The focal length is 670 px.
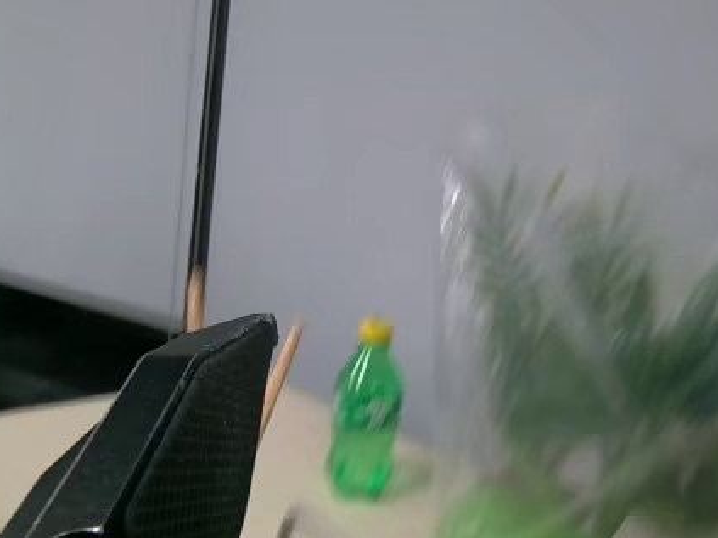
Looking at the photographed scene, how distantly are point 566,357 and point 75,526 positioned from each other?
0.935ft

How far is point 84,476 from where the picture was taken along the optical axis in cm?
6.2

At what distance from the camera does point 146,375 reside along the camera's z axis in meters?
0.075

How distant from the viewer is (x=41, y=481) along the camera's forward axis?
0.205 ft

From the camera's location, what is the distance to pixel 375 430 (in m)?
0.589

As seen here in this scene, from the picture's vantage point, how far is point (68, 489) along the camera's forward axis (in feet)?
0.201

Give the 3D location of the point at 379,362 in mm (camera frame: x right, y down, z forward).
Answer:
(20, 84, 596)

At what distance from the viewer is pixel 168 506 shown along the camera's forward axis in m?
0.066

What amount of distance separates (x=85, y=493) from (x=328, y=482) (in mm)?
586

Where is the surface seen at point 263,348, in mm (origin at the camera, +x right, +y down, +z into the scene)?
(-14, 12, 98)

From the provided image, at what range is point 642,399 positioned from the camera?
304 millimetres

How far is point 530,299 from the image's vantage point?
324mm

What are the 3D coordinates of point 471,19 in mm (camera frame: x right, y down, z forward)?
(139, -306, 820)

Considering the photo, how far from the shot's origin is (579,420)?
12.64 inches

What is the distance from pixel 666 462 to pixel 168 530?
303 millimetres
